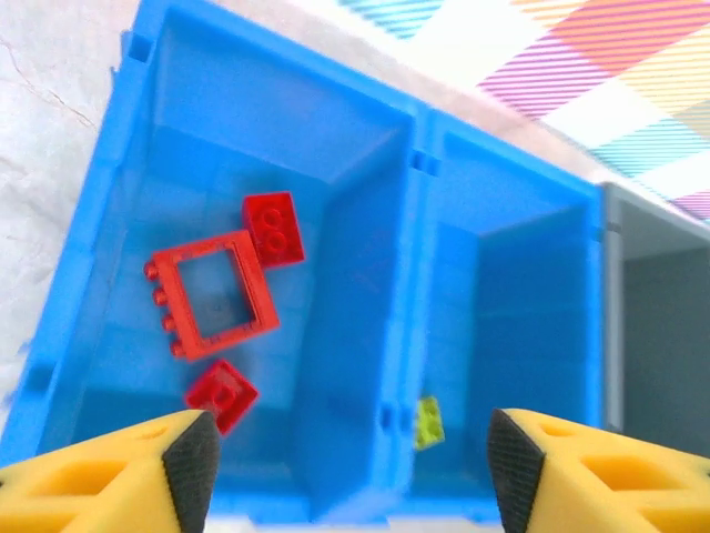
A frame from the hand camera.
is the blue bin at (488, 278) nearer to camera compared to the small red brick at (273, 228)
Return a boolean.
false

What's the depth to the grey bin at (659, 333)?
39.7 cm

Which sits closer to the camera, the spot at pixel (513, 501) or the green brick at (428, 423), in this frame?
the spot at pixel (513, 501)

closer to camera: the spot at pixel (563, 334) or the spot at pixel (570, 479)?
the spot at pixel (570, 479)

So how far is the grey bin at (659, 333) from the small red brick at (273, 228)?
36.4 cm

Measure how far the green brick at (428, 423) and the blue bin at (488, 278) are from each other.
13.1 cm

